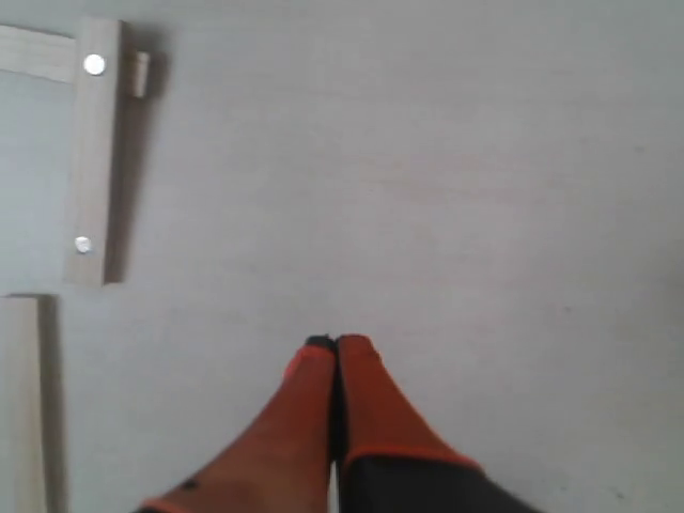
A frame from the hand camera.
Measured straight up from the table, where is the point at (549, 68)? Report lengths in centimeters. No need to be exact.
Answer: Approx. 0cm.
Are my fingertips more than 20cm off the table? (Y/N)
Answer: N.
